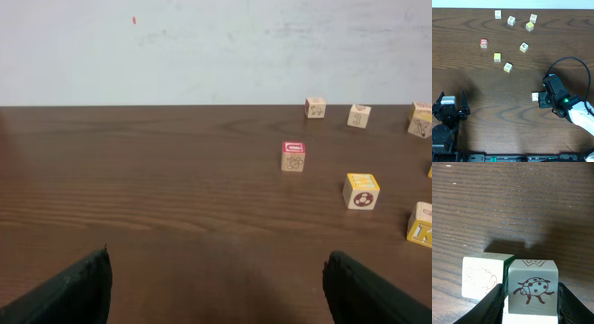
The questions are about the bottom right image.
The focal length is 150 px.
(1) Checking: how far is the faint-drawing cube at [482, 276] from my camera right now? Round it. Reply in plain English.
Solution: About 4 inches from the camera.
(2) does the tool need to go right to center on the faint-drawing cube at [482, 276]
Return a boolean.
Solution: false
